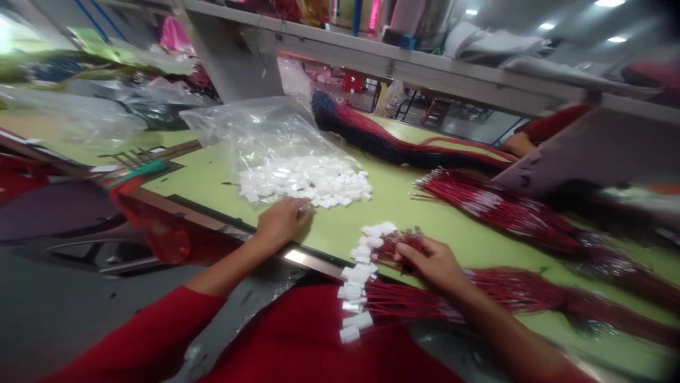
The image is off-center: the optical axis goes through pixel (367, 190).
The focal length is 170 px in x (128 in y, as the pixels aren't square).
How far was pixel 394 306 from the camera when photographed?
0.930ft

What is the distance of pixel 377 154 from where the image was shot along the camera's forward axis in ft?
2.006

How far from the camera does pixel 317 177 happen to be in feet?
1.427

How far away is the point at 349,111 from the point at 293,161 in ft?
2.025

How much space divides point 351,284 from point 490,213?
1.283ft

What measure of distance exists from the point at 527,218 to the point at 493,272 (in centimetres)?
21.1

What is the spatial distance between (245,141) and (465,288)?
1.873 feet

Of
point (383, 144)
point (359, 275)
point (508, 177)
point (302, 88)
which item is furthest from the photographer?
point (302, 88)

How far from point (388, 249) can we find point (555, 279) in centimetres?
39.0

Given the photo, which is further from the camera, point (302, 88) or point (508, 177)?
point (302, 88)

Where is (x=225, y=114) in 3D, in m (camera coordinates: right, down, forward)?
(-0.300, -0.214, 0.356)

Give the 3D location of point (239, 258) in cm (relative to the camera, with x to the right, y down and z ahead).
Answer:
(-19.5, 13.5, 25.7)

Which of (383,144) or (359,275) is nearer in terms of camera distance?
(359,275)

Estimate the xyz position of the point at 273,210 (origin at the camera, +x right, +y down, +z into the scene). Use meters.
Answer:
(-0.173, 0.047, 0.310)

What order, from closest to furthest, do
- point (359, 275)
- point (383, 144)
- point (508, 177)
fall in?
point (359, 275)
point (508, 177)
point (383, 144)

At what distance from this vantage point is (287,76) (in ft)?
2.117

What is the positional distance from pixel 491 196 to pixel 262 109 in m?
0.664

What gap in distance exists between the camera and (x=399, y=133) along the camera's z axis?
0.795 meters

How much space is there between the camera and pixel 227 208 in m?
0.382

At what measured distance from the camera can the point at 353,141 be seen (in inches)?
25.74

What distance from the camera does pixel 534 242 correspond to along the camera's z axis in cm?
41.5

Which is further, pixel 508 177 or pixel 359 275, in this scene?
pixel 508 177

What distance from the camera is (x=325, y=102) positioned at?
85.1 cm
